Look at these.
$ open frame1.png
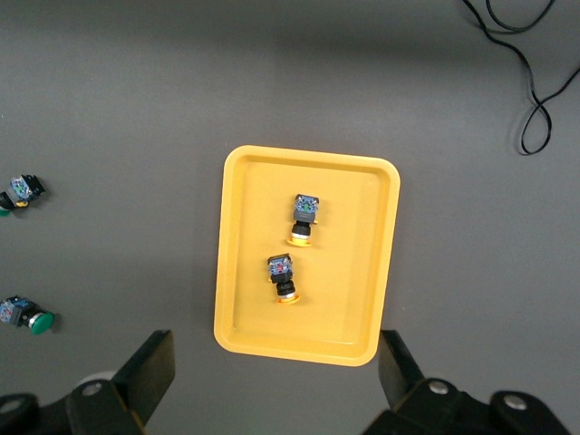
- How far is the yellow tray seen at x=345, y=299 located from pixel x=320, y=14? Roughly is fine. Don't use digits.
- eighteen inches
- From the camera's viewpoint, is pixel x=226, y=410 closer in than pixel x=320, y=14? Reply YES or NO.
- NO
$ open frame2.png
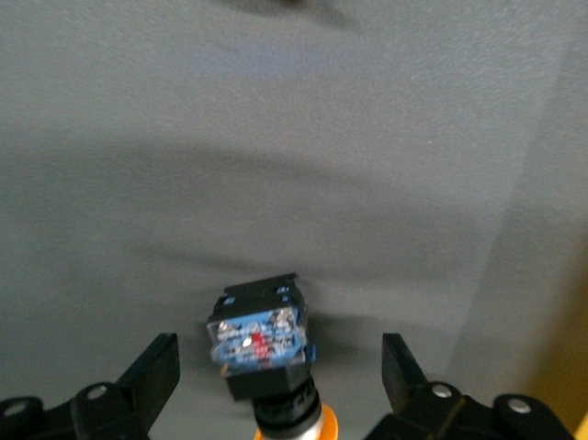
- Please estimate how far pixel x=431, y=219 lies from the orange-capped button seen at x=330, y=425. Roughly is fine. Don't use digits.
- four inches
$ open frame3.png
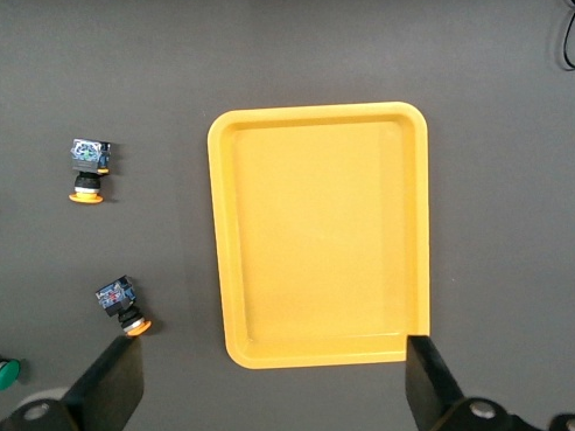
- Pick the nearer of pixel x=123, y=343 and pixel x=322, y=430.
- pixel x=123, y=343
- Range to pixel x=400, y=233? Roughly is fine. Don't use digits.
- twenty-three inches
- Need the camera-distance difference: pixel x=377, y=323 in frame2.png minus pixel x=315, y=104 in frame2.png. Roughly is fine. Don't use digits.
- one inch
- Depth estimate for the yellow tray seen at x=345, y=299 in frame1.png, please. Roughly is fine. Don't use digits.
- twenty-three inches
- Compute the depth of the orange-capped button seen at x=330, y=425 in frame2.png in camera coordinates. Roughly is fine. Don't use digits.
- six inches
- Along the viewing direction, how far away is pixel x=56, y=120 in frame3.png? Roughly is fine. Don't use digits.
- twenty-three inches
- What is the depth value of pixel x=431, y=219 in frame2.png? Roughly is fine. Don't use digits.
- six inches
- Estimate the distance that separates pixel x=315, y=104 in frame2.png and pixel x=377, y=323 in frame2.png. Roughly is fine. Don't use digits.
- four inches
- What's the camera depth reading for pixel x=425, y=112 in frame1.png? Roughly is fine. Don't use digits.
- twenty-one inches
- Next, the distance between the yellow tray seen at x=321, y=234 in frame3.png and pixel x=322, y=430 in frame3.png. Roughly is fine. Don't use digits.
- eleven inches
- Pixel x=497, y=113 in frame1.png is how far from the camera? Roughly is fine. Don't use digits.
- twenty-one inches
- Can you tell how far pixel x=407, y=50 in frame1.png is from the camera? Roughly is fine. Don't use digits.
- twenty-one inches
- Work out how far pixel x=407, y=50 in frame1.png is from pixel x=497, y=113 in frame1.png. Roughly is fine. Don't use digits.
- seven inches
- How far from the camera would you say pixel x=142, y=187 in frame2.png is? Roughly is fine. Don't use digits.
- six inches
